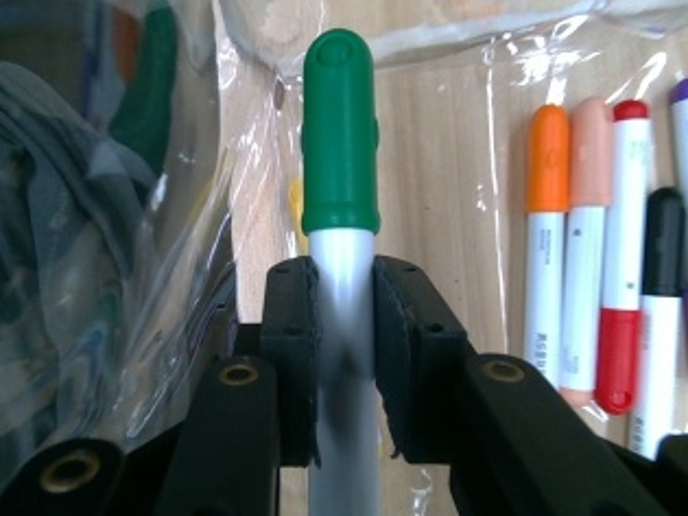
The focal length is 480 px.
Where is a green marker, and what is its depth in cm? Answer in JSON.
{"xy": [337, 125], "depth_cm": 12.2}
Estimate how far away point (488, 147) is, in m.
0.218
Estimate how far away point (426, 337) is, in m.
0.078
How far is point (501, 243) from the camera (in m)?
0.220
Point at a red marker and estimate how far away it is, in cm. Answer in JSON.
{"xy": [621, 318], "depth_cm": 20.3}
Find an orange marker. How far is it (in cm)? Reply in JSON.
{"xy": [547, 171], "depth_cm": 20.3}
